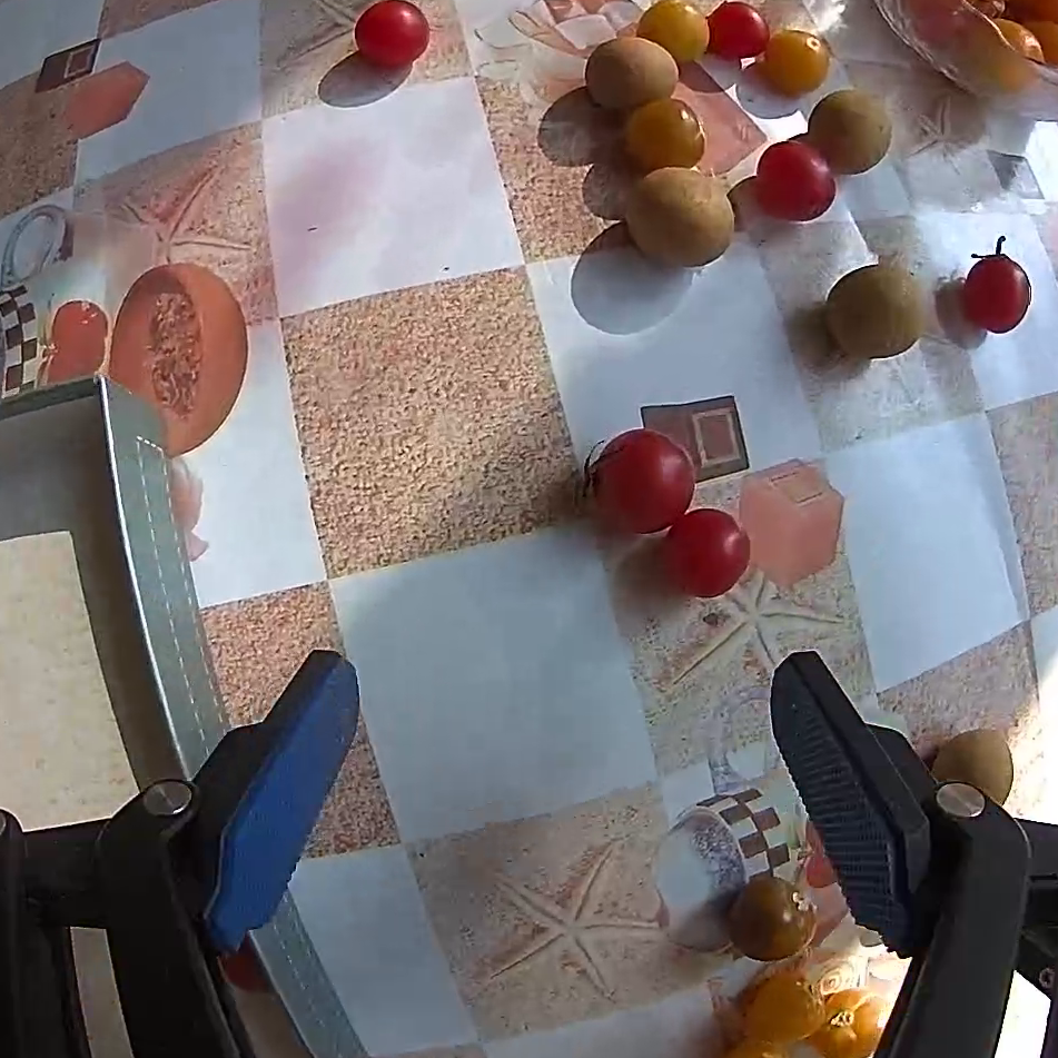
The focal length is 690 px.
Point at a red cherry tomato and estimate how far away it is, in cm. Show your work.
Position in the image: (640, 478)
Edge pixels: (606, 446), (679, 519)
Apparent size = √((679 − 606)² + (519 − 446)²) = 103 px
Actual size ≈ 2.2 cm
Depth = focal length × actual size ÷ apparent size = 690 × 2.2 ÷ 103 = 14.7 cm
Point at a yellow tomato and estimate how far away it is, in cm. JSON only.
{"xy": [670, 22], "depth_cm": 16.7}
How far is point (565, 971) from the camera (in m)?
0.14
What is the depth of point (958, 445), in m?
0.18
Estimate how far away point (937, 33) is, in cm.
17.6
